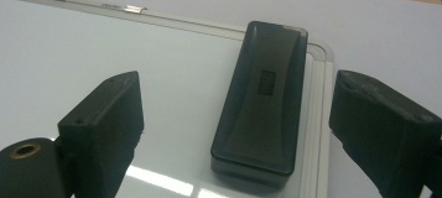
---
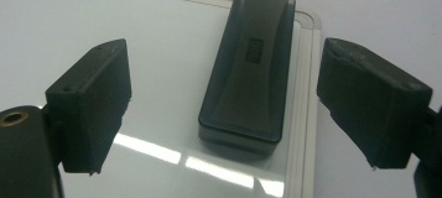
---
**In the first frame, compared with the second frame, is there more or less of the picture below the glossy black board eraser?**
less

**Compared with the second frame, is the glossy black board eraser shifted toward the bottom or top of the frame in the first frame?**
bottom

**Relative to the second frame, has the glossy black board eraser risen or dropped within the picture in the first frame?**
dropped

